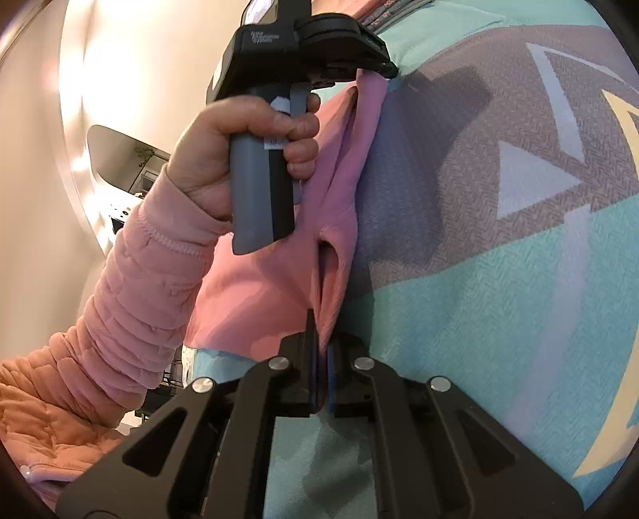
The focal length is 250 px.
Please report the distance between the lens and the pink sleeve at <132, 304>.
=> about 146mm
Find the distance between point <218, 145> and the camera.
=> about 123mm
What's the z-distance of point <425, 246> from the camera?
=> about 92mm
